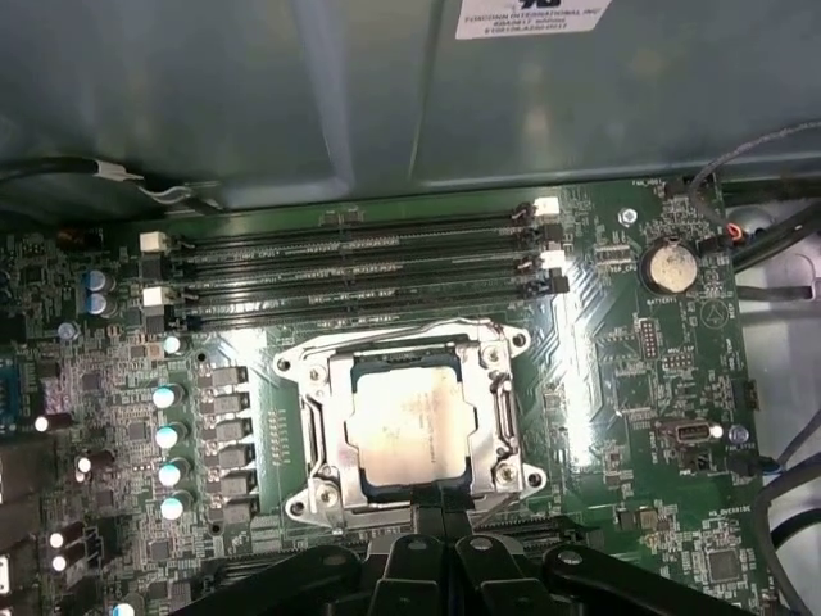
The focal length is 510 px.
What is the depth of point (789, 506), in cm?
22.3
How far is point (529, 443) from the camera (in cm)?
20.6
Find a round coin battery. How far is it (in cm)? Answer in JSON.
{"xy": [666, 267], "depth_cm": 20.8}
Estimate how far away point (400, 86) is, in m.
0.126
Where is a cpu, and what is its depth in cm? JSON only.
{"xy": [408, 420], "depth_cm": 19.6}
